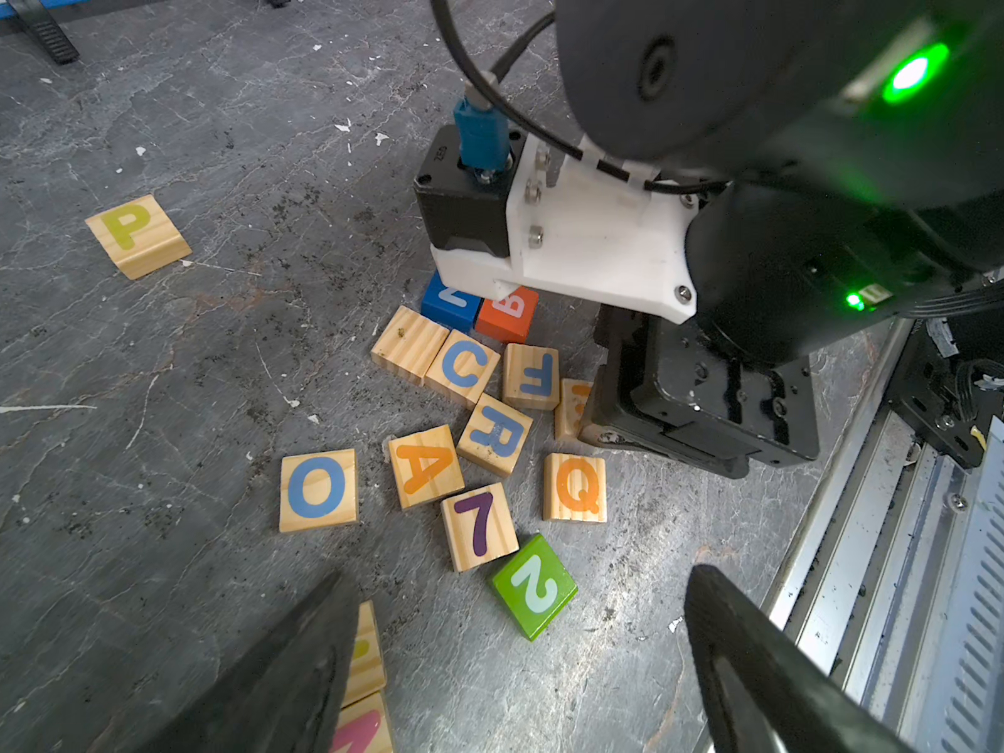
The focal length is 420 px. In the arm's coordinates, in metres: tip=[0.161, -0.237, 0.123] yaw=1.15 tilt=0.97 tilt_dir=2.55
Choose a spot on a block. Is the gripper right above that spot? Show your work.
Block: pixel (424, 466)
Going straight down, the gripper lands at: (465, 594)
Offset right in the picture ≈ -0.025 m
Offset up in the picture ≈ 0.050 m
Picture right, in the arm's axes = (cos(yaw), sin(yaw)) = (cos(1.15), sin(1.15)) = (0.408, 0.913)
Picture up, in the arm's axes = (-sin(yaw), cos(yaw)) = (-0.913, 0.408)
Move = offset right × picture right + offset up × picture up = -0.025 × (0.408, 0.913) + 0.050 × (-0.913, 0.408) = (-0.056, -0.002) m
New position = tip + move = (0.161, -0.237) + (-0.056, -0.002) = (0.105, -0.239) m
Length of the move = √((-0.056)² + (-0.002)²) = 0.056 m
Lined up (within 0.02 m)? 0.056 ≥ 0.02, so no
